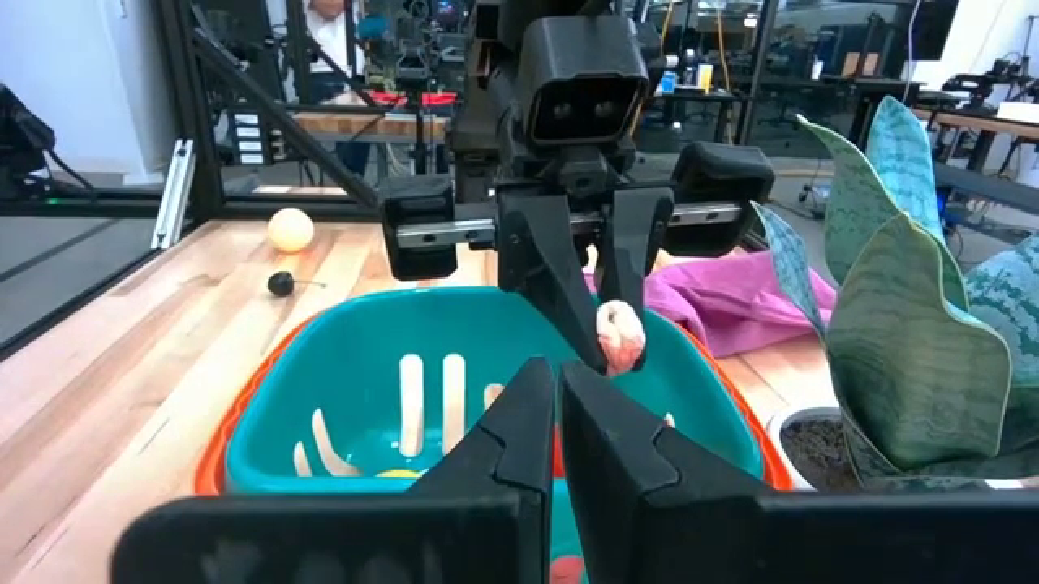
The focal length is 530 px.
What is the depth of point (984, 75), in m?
3.274
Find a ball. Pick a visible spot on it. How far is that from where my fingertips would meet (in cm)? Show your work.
Where the fingertips would meet: pixel (567, 382), depth ≈ 10.9 cm
Ball: pixel (289, 226), depth ≈ 61.7 cm
Forward = object depth - fingertip depth = 61.7 - 10.9 = 50.8 cm
Right of the fingertips ≈ -27.3 cm
Down from the fingertips ≈ -9.5 cm
Distance = sqrt(forward^2 + right^2 + down^2) = sqrt(50.8^2 + (-27.3)^2 + (-9.5)^2) = 58.4 cm
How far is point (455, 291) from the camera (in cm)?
31.5
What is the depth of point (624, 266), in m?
0.225
